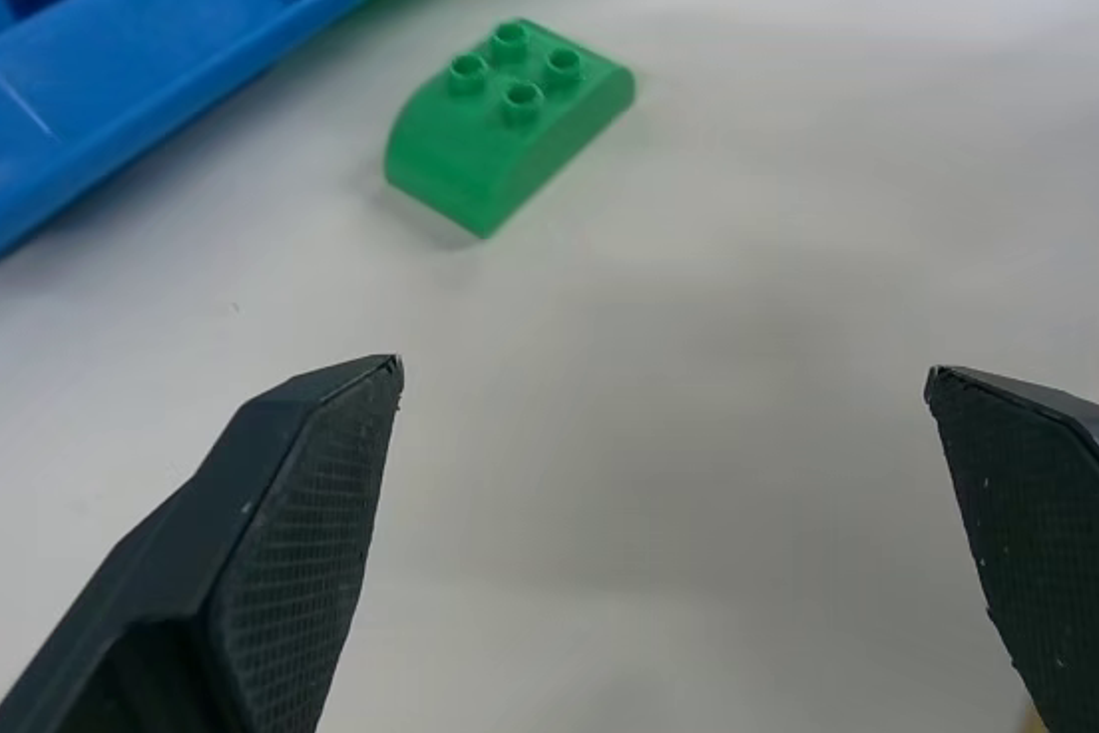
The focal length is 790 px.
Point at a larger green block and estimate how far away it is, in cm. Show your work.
Location: (484, 134)
Endpoints: (416, 197), (579, 46)
Size in pixels = sqrt((579 - 416)^2 + (197 - 46)^2) = 222 px
True size: about 5.2 cm
Distance = focal length * true size / size in pixels = 790 * 5.2 / 222 = 18.5 cm
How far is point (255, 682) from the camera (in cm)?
6.1
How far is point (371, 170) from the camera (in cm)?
18.8
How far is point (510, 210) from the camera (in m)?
0.179
